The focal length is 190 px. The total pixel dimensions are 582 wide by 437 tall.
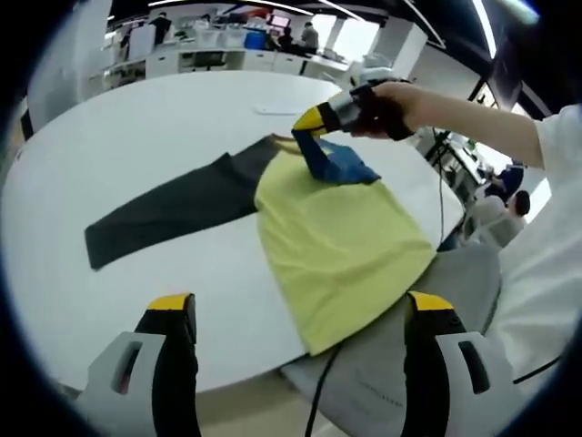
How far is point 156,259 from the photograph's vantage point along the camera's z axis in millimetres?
211

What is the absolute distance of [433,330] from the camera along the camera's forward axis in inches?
2.38

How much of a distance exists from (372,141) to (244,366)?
0.731m

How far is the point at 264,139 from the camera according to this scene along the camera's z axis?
0.425 metres

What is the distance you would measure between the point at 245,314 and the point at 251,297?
0.98 inches

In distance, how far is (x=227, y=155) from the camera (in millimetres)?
353

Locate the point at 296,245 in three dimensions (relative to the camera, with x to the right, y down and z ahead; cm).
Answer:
(-0.3, 4.7, 29.1)

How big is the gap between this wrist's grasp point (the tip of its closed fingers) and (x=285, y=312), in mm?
131

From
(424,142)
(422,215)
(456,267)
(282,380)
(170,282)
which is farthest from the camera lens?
(424,142)

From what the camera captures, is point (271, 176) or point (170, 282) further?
point (271, 176)

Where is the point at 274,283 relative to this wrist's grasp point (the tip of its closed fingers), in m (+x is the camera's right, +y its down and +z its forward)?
(-0.031, 0.043, 0.124)

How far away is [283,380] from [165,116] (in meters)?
0.657

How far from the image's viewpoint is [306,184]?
380 mm

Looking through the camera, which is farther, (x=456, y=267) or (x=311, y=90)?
(x=311, y=90)

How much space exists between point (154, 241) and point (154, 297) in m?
0.083

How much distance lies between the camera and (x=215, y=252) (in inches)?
9.77

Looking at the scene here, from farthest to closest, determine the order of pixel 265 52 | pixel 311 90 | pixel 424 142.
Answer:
pixel 424 142
pixel 265 52
pixel 311 90

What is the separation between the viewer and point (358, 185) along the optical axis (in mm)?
435

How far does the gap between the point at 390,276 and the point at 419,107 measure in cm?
28.1

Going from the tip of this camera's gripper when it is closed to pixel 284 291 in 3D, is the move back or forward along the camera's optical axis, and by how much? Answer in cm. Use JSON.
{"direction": "forward", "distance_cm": 12.0}

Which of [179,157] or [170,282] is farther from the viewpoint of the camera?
[179,157]

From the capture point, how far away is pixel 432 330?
0.060m

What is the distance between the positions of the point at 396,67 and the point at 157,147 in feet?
15.369

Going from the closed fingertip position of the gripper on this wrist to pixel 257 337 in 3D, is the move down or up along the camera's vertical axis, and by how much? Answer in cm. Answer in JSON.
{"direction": "down", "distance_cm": 10.0}

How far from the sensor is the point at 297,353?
19.8cm

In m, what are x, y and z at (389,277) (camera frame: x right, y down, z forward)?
(0.163, 0.112, 0.306)

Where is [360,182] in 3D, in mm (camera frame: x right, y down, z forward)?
(148, -77, 443)
